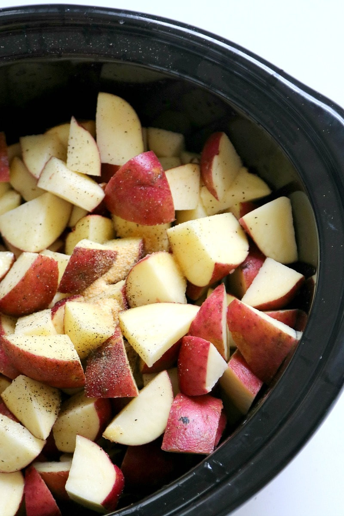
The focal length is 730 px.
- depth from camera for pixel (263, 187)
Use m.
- approximately 0.469 m
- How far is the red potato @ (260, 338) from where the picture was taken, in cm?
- approximately 42.3 cm
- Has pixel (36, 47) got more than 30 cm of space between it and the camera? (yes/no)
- yes
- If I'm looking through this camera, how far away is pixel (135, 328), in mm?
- approximately 435 mm
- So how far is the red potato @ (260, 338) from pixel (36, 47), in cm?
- approximately 21.6 cm
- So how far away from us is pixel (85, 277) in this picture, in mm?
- approximately 462 mm
